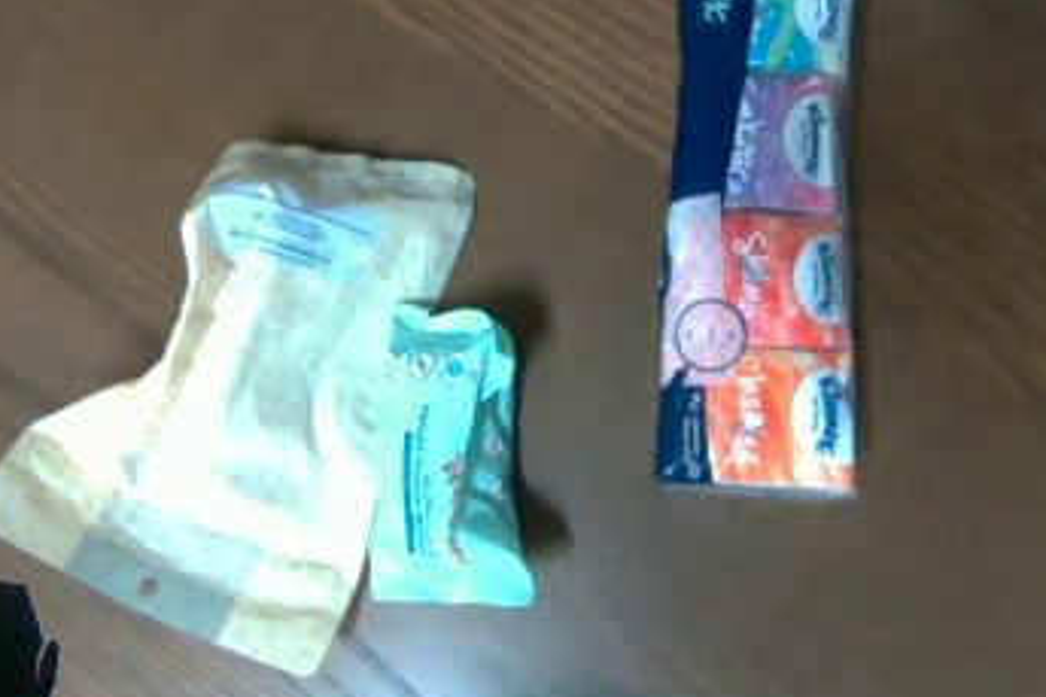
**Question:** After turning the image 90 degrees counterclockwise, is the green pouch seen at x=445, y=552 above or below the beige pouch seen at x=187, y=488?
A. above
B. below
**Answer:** A. above

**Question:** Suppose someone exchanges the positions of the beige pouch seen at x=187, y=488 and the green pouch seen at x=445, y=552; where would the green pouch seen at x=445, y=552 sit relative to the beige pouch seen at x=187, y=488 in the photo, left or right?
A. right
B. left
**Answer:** B. left

